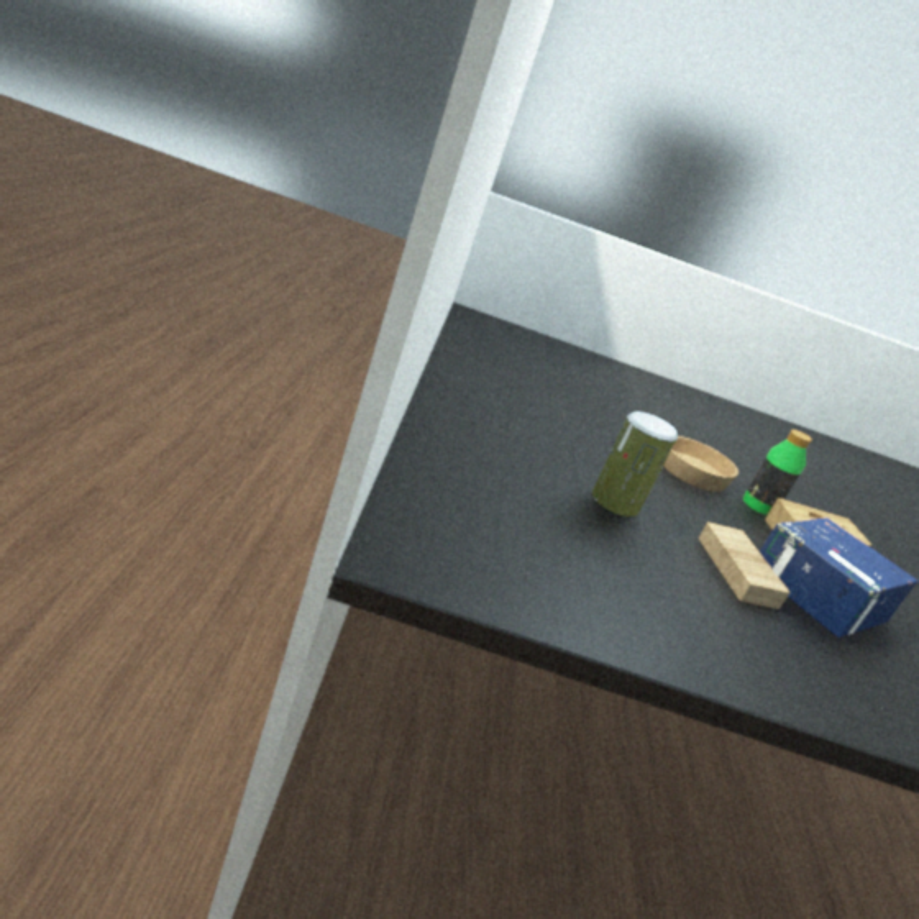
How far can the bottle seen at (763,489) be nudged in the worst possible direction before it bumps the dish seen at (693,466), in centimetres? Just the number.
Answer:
2.4
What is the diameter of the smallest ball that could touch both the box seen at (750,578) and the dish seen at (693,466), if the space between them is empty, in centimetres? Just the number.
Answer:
15.3
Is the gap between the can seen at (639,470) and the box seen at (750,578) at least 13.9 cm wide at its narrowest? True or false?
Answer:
False.
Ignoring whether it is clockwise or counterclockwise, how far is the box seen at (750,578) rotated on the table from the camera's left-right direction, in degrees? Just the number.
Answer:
84
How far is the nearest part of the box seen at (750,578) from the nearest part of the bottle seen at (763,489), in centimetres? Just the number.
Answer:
16.5
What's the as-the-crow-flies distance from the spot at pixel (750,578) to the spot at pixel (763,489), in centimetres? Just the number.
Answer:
28.6
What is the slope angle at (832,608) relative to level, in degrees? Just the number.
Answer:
90
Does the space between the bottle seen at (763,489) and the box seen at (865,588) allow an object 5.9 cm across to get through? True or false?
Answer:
True.
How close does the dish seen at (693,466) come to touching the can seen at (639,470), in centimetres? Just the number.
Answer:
16.6
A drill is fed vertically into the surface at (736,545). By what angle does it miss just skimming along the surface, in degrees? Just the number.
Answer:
89
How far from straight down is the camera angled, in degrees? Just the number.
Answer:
64
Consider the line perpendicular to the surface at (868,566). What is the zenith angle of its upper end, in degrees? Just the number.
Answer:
0
